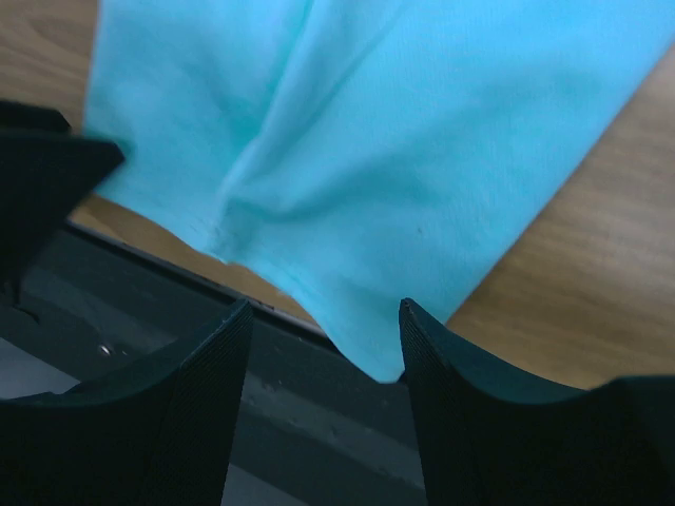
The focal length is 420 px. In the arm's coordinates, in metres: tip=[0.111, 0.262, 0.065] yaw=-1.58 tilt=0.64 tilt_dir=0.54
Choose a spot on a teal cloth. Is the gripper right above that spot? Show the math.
Teal cloth: pixel (362, 150)
Where the gripper would land: (364, 265)
Offset right in the picture ≈ -0.001 m
Offset up in the picture ≈ 0.051 m
Picture right, in the arm's axes = (cos(yaw), sin(yaw)) = (cos(-1.58), sin(-1.58)) = (-0.009, -1.000)
Picture up, in the arm's axes = (-sin(yaw), cos(yaw)) = (1.000, -0.009)
Move = offset right * picture right + offset up * picture up = -0.001 * (-0.009, -1.000) + 0.051 * (1.000, -0.009) = (0.051, 0.001) m
Target = tip + move = (0.111, 0.262) + (0.051, 0.001) = (0.162, 0.263) m
Length of the move = sqrt(0.051^2 + 0.001^2) = 0.051 m
Lined up (within 0.02 m)? 0.051 >= 0.02, so no
